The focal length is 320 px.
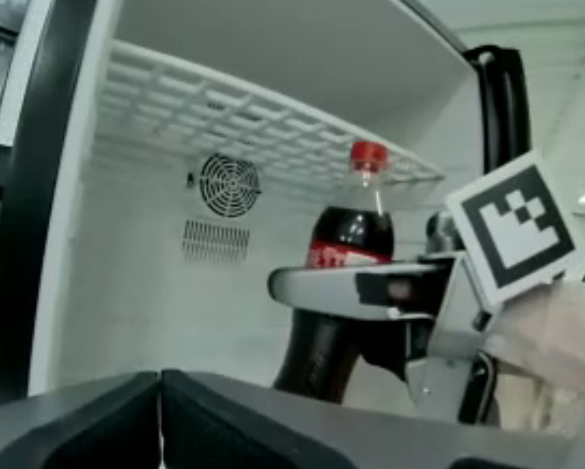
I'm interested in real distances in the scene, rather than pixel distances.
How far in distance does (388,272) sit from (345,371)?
0.095 metres

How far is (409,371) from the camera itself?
0.707ft

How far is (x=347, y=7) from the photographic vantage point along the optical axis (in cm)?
26.6

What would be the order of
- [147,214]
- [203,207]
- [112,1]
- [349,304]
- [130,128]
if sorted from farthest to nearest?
[203,207] → [147,214] → [130,128] → [349,304] → [112,1]

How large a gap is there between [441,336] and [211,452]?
5.78 inches

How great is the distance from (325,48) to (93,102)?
26.9 cm

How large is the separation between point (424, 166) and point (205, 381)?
32.9cm

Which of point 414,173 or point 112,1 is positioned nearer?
point 112,1

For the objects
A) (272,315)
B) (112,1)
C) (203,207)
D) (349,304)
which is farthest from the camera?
(272,315)

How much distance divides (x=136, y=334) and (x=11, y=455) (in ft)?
1.026

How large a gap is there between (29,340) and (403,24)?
0.375 meters

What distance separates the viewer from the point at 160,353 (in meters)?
0.345

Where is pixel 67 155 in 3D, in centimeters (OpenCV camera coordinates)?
(-9.1, -3.4, 11.0)

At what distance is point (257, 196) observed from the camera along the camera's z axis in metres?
0.417

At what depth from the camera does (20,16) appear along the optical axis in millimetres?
1842

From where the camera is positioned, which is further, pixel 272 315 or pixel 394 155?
pixel 272 315

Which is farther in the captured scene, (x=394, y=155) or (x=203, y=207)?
(x=203, y=207)

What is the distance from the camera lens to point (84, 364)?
0.939 feet

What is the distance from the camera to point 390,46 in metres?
0.317

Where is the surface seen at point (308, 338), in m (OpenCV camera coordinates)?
(0.014, 0.077, 0.247)

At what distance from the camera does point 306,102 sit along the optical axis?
0.426m

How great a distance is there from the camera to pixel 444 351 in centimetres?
18.9

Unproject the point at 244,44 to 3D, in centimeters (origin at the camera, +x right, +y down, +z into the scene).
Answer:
(-3.7, -19.3, 30.3)
